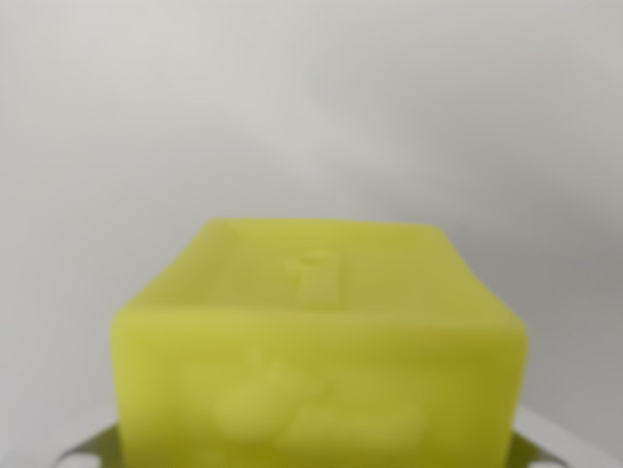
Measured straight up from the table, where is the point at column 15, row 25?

0.0 cm.

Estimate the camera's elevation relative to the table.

23.2 cm.

